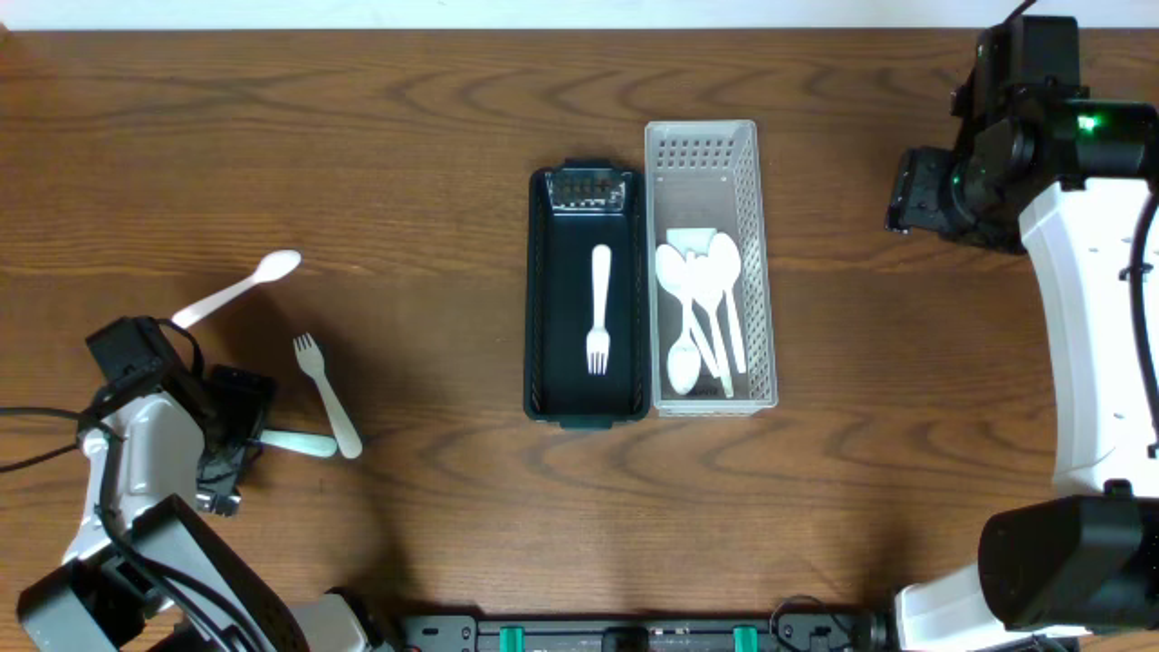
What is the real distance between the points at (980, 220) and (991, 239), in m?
0.052
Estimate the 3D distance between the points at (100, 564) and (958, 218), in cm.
61.9
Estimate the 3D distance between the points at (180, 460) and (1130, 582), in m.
0.588
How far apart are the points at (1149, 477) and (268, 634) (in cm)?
46.4
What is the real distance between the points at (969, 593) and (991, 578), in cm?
8.1
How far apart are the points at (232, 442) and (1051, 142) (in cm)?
68.4
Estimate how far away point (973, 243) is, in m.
0.666
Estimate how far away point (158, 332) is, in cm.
71.6
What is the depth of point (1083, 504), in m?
0.408
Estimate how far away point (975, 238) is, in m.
0.656
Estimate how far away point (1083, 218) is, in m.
0.459
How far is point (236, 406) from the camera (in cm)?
79.5
